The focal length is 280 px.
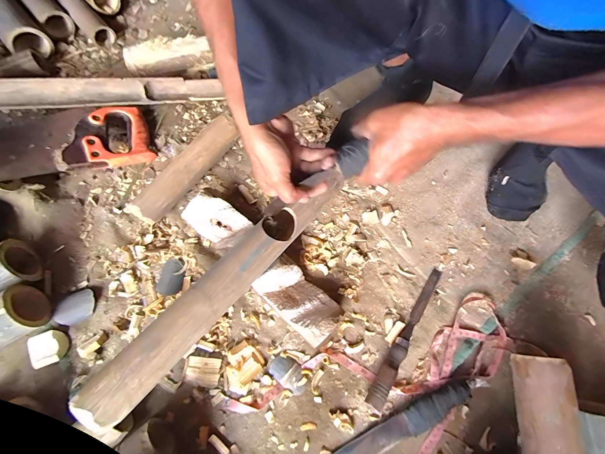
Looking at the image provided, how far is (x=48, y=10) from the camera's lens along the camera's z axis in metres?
0.58

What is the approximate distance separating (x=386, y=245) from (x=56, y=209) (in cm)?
57.1

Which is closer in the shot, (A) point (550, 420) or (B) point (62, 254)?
(A) point (550, 420)

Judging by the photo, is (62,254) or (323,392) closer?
(323,392)

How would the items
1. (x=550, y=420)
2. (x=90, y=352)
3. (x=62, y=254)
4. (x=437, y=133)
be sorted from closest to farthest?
(x=437, y=133) → (x=550, y=420) → (x=90, y=352) → (x=62, y=254)

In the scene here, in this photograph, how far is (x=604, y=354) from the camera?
0.45 m

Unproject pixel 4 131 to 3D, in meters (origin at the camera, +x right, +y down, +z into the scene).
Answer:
(-0.462, -0.148, 0.438)

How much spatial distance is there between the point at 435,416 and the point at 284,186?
15.21 inches

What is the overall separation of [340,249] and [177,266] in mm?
277

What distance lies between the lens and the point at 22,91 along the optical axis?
1.603ft

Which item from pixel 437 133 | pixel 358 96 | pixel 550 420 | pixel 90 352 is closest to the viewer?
pixel 437 133

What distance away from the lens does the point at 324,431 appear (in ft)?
1.32

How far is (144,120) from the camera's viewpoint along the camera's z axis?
0.54 metres

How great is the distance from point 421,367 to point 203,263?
383mm

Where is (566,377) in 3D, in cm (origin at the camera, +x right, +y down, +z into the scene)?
(30.8, 17.5, 33.0)

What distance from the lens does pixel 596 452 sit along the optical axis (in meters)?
0.32

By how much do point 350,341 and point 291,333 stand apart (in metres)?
0.09

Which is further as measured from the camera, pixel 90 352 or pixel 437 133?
pixel 90 352

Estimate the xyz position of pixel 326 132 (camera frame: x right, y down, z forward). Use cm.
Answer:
(4.8, -18.6, 56.0)

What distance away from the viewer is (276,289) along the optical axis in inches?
17.20

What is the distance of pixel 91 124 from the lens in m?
0.49

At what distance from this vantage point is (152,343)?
332 millimetres

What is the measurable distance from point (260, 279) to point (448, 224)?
349 mm
